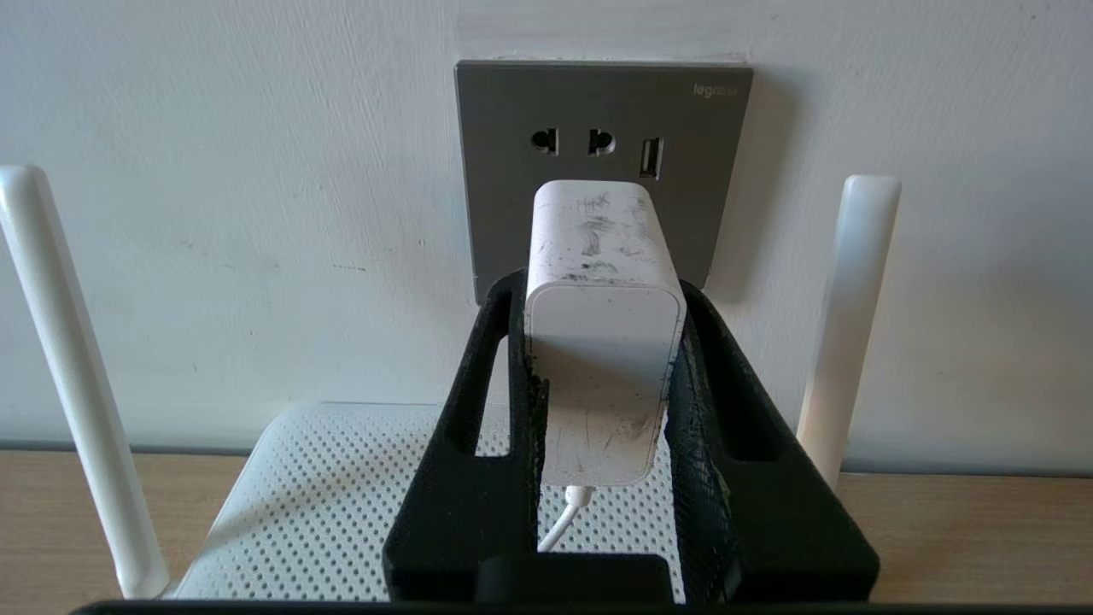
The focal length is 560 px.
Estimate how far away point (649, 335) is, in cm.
10.1
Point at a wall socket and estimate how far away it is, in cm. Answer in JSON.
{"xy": [512, 205], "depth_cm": 19.7}
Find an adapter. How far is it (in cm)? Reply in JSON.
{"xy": [598, 341], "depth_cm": 10.2}
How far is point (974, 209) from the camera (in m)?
0.205
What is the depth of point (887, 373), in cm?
24.6
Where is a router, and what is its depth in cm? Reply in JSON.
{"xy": [341, 487], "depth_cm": 24.0}
